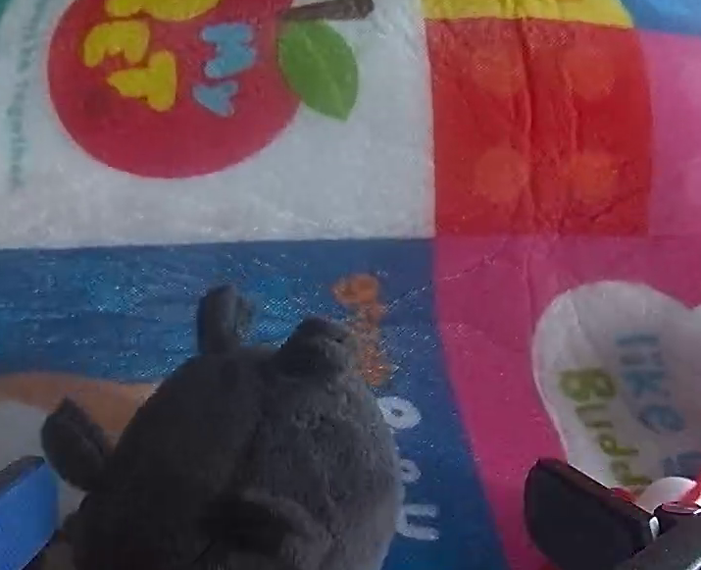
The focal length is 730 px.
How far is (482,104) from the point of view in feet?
0.982

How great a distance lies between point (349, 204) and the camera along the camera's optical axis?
0.305m

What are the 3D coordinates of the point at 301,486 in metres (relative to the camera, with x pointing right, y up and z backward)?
(-0.010, -0.040, -0.143)

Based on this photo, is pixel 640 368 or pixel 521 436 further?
pixel 640 368

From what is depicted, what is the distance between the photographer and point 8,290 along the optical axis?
280 mm

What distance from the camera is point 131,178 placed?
0.299 meters

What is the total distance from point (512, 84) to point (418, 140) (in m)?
0.048

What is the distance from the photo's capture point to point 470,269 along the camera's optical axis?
31.1 cm

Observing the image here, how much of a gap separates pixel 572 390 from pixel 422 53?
0.154 metres

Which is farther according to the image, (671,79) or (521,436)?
(671,79)

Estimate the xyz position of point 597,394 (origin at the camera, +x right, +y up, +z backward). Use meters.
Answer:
(0.103, -0.045, -0.291)

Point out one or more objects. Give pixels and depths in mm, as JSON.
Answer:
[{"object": "black plush toy", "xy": [237, 483], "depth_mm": 141}]

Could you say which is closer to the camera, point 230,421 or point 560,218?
point 230,421

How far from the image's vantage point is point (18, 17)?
31.3 centimetres

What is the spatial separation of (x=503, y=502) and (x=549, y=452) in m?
0.034

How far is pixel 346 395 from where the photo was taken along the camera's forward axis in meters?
0.162

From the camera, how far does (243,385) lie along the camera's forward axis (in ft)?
0.523

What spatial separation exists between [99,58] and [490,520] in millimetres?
248
